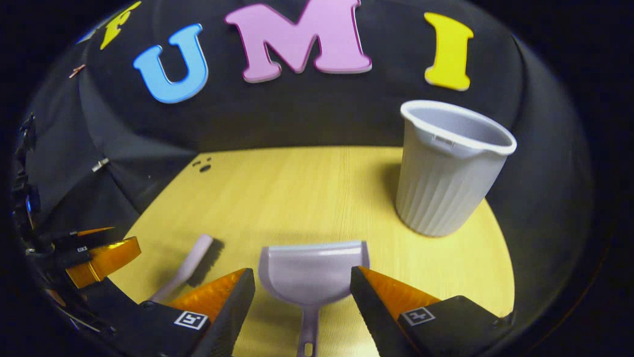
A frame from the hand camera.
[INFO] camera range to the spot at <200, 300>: 8 centimetres.
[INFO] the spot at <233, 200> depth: 52 centimetres.
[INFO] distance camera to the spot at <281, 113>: 58 centimetres.
